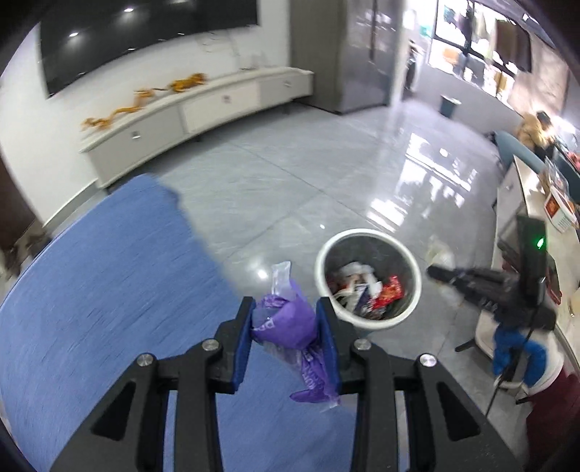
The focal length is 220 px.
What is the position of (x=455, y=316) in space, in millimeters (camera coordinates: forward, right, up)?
(615, 623, -265)

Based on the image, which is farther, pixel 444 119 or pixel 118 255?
pixel 444 119

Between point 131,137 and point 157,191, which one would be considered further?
point 131,137

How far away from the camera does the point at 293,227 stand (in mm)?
877

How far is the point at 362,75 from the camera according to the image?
1.49 metres

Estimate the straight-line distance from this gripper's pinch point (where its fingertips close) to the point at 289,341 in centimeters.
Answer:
4.2

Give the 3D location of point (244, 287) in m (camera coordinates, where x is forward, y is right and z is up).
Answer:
(0.723, -0.139, -0.141)

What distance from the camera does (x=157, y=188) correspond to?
1.039 feet

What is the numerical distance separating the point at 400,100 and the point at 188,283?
302.6cm

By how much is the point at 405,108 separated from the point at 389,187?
1.93 meters

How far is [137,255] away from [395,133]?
190.6cm

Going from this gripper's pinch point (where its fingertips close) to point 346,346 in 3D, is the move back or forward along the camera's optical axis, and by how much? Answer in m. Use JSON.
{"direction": "back", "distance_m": 0.054}

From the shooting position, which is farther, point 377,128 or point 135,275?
point 377,128

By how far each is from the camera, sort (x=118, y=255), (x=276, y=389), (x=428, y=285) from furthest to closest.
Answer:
(x=428, y=285) → (x=118, y=255) → (x=276, y=389)

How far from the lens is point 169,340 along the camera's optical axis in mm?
178

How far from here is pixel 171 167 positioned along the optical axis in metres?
1.19

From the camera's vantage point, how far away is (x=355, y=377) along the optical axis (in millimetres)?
64

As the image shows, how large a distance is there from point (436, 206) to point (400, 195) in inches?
8.80

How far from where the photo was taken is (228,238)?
0.85m

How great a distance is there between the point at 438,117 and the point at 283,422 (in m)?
3.36

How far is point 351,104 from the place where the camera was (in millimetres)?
1649

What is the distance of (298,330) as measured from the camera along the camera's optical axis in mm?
91

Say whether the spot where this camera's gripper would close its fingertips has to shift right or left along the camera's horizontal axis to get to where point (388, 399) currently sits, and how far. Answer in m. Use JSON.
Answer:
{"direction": "right", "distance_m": 0.030}

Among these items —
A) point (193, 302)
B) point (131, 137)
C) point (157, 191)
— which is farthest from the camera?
point (131, 137)

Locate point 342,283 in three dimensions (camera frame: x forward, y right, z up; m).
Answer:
(0.552, 0.142, -0.099)

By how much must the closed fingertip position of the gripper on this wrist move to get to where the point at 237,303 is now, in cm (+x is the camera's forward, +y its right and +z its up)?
(7.5, -4.7, -2.2)

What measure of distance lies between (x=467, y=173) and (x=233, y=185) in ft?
5.59
